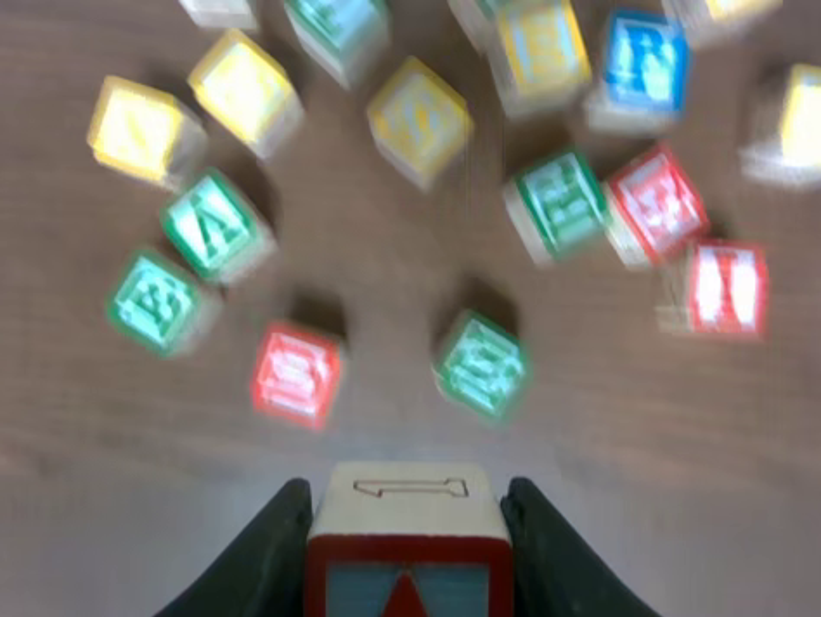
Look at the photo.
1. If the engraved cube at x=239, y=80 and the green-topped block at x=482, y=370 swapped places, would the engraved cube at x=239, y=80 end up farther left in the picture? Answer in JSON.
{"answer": "no"}
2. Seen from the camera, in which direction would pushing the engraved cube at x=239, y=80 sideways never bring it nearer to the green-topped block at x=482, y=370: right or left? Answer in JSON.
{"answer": "left"}
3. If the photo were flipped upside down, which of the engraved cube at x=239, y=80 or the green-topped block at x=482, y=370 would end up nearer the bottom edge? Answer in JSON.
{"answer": "the engraved cube"}
